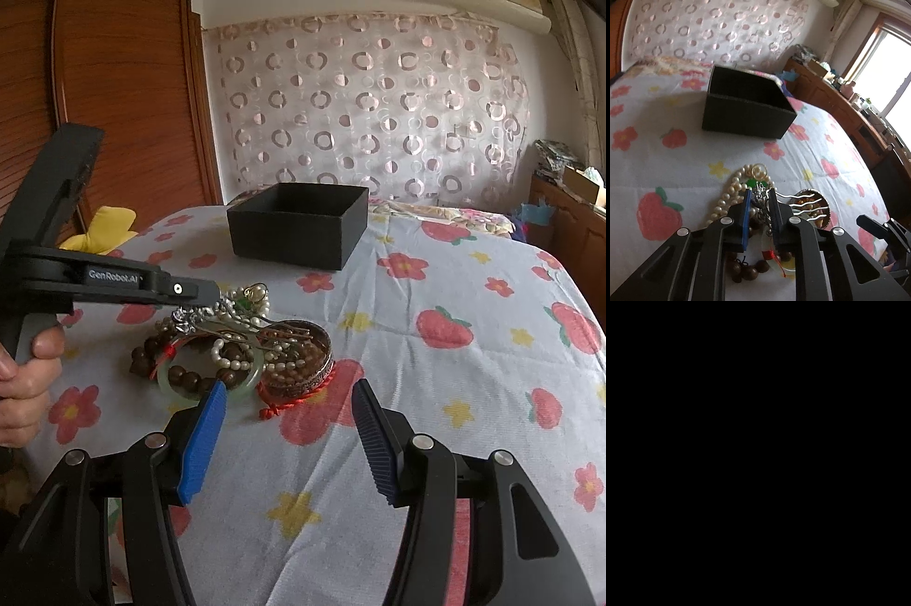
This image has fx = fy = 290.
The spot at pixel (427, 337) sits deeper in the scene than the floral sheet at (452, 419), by 0.057 meters.
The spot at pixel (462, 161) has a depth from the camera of 1.605 meters.
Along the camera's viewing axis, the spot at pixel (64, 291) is 0.088 meters out.
